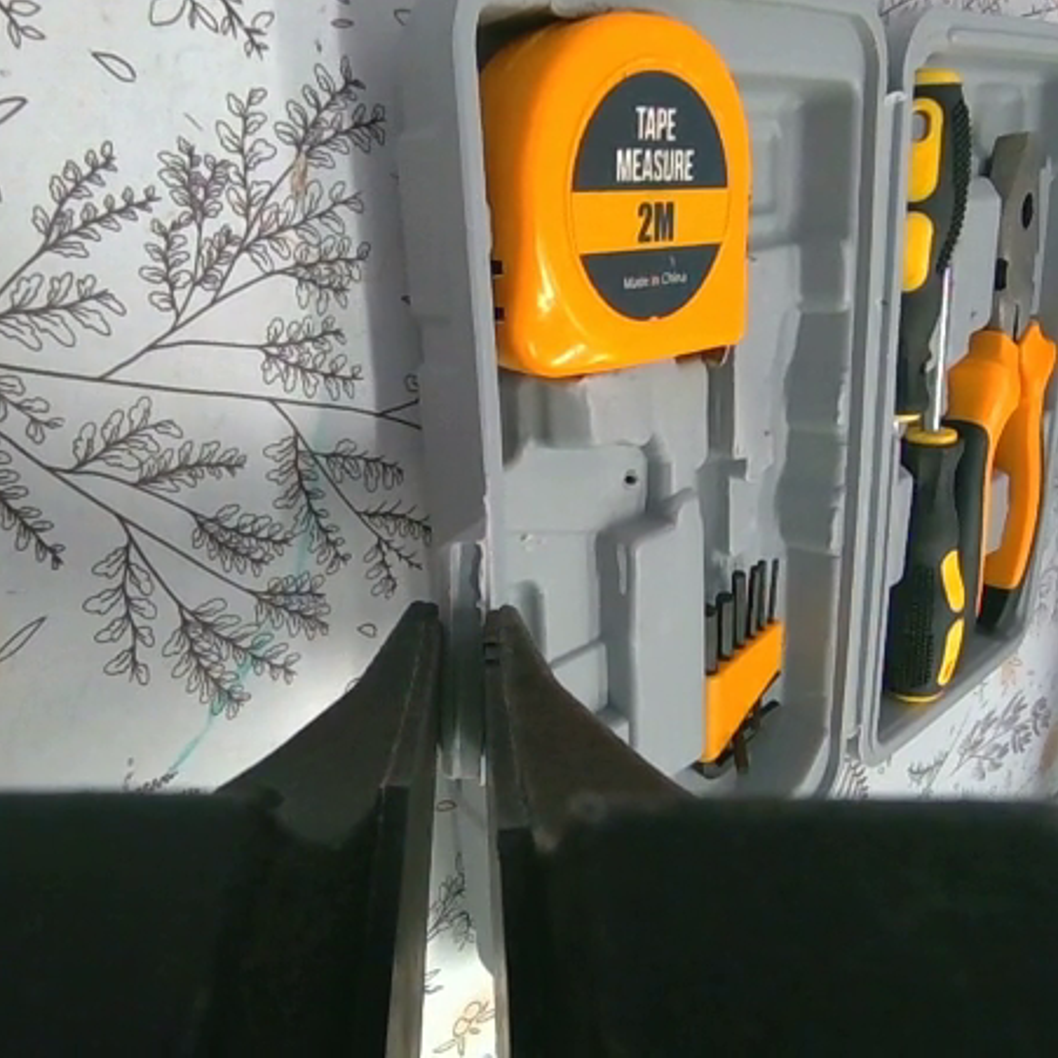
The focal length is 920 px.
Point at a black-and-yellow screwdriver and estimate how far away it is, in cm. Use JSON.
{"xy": [927, 601], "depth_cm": 26.3}
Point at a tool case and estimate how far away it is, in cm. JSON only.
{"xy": [599, 505], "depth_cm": 18.3}
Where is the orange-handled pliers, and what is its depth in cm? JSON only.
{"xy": [1000, 383], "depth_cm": 26.2}
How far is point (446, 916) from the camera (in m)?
0.196
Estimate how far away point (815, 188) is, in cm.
20.7
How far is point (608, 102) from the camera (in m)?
0.145
